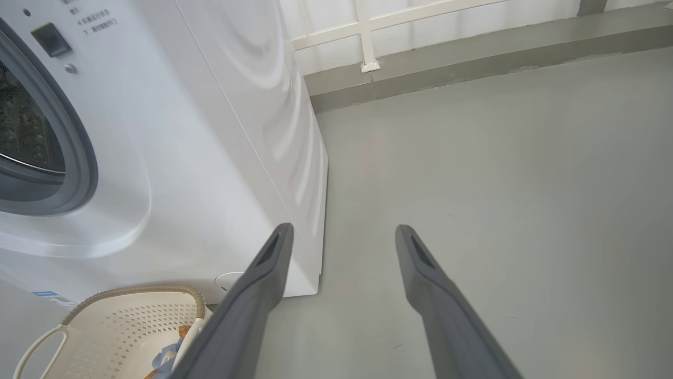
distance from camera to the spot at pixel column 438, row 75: 90.2 cm
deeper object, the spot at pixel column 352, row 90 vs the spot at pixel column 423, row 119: The spot at pixel column 352, row 90
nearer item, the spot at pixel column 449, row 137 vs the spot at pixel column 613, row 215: The spot at pixel column 613, row 215
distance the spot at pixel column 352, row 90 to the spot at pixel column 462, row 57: 40.4 cm
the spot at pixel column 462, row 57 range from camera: 90.7 cm
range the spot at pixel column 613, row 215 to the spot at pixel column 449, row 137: 37.7 cm
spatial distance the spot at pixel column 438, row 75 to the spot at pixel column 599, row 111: 45.9 cm
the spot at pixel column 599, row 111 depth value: 62.9 cm
